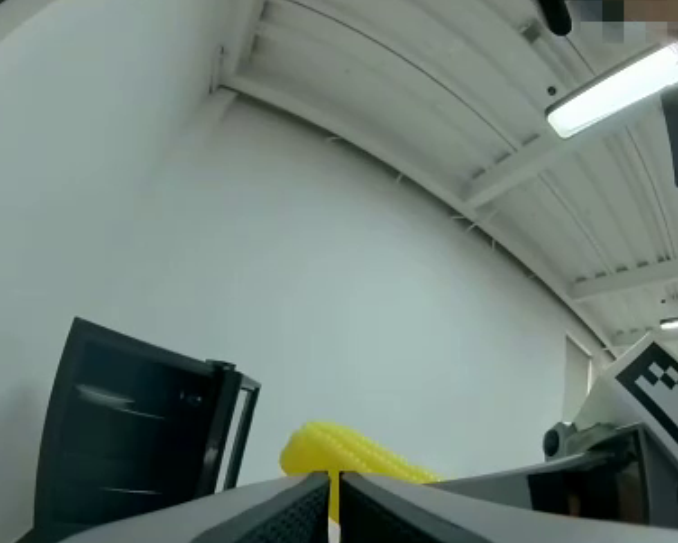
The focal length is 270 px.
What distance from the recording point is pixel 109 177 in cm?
94.6

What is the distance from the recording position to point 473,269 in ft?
7.016

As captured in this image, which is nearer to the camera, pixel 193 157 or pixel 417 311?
pixel 193 157

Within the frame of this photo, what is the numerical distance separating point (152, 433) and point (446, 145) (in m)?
2.350

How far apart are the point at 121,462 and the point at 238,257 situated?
3.533ft

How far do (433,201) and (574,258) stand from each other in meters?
1.690

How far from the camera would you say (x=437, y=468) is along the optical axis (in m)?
1.432

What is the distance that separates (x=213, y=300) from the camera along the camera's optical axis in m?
1.287

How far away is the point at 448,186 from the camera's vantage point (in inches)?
82.27

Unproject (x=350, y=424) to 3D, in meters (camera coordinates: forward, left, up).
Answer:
(1.331, -0.067, -0.836)

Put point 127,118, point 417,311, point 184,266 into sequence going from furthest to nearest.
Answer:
1. point 417,311
2. point 184,266
3. point 127,118

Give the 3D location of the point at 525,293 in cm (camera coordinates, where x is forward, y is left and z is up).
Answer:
(237.7, -182.1, -14.1)

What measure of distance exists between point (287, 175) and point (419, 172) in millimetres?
959

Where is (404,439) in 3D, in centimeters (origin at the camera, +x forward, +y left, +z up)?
(142.1, -41.3, -100.7)

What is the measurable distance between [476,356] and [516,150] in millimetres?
1546

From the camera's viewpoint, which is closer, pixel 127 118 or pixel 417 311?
pixel 127 118

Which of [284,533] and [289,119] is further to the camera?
[289,119]

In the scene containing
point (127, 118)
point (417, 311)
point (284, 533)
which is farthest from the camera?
point (417, 311)

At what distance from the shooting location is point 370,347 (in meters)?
1.541

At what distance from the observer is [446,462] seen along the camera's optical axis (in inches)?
57.94

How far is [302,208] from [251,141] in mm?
571

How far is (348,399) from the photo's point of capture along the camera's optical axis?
1.380 m

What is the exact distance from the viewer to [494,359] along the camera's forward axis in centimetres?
193.8
